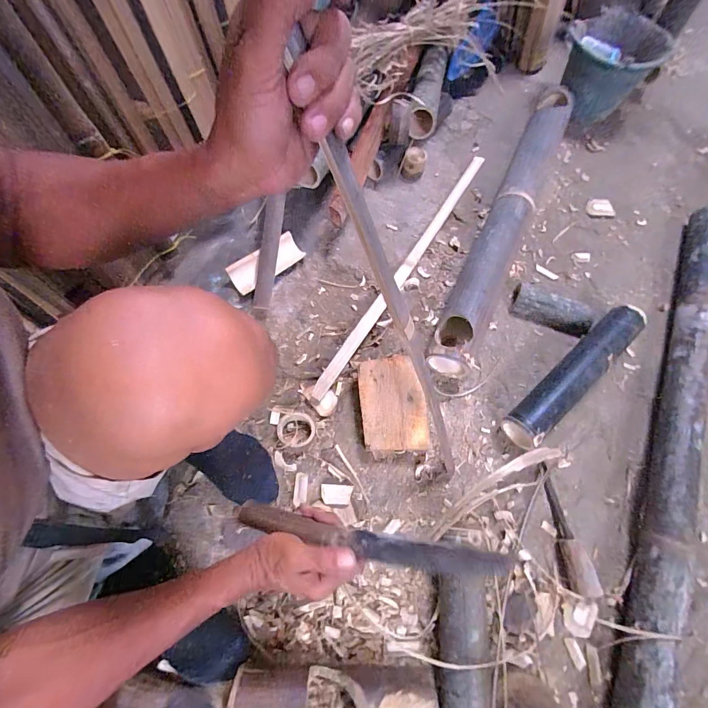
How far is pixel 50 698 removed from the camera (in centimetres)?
27.5

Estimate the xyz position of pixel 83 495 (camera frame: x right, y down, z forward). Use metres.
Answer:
(-0.260, 0.136, 0.343)

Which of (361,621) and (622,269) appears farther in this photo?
(622,269)

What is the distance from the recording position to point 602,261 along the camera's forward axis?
0.804 metres

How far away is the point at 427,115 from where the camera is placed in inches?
30.44

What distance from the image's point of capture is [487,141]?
3.014 feet

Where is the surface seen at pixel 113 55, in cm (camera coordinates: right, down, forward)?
(-34.7, -43.1, 51.4)

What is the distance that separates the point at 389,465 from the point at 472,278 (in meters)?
0.384

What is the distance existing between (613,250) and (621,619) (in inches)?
28.79

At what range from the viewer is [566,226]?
0.843 m

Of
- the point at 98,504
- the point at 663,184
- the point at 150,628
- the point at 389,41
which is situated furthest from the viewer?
the point at 663,184

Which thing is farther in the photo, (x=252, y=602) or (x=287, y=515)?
(x=252, y=602)

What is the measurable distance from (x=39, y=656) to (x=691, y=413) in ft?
3.048

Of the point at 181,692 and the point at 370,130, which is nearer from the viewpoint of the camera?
the point at 181,692

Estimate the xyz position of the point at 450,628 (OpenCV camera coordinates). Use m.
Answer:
(0.135, 0.382, 0.496)

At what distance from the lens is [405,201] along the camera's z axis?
861 mm

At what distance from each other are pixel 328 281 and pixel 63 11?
1.772ft

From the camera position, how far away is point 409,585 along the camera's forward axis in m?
0.570

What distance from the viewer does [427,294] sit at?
767 millimetres

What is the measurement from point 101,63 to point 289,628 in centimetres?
87.9

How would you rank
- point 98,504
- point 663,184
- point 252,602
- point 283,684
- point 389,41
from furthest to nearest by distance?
point 663,184 → point 389,41 → point 252,602 → point 283,684 → point 98,504

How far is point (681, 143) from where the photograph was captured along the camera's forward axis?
0.916 meters

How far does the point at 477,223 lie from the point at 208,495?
0.807 m
